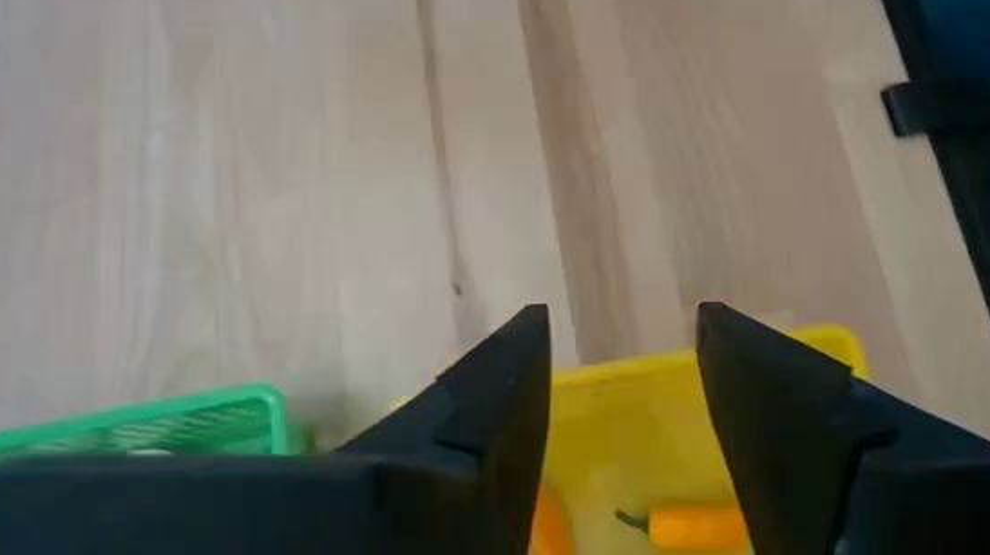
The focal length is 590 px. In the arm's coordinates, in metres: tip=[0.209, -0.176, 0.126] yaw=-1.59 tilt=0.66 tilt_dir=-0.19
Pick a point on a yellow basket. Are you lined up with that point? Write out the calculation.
Yellow basket: pixel (656, 431)
Where the gripper would land, going straight down: (550, 379)
Offset right in the picture ≈ 0.041 m
Offset up in the picture ≈ -0.019 m
Picture right, in the arm's axes = (cos(yaw), sin(yaw)) = (cos(-1.59), sin(-1.59)) = (-0.019, -1.000)
Picture up, in the arm's axes = (-sin(yaw), cos(yaw)) = (1.000, -0.019)
Move = offset right × picture right + offset up × picture up = 0.041 × (-0.019, -1.000) + (-0.019) × (1.000, -0.019) = (-0.020, -0.041) m
New position = tip + move = (0.209, -0.176) + (-0.020, -0.041) = (0.189, -0.217) m
Distance to move = √((-0.020)² + (-0.041)²) = 0.046 m
Lined up (within 0.02 m)? 0.046 ≥ 0.02, so no
